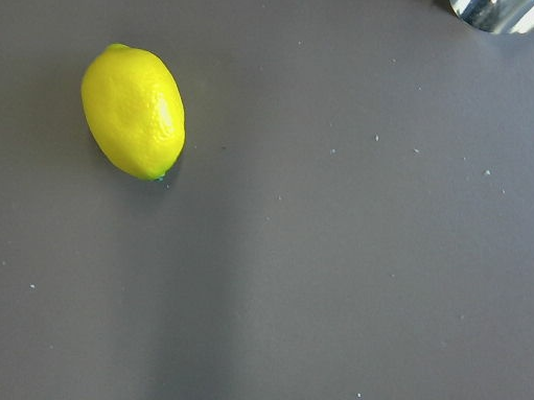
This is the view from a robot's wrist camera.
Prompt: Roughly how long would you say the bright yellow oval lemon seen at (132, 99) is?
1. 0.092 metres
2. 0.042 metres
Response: 1

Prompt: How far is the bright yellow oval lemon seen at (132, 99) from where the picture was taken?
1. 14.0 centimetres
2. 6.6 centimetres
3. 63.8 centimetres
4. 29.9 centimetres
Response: 4

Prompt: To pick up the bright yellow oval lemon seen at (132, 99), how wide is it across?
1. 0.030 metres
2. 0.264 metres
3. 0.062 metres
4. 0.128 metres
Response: 3

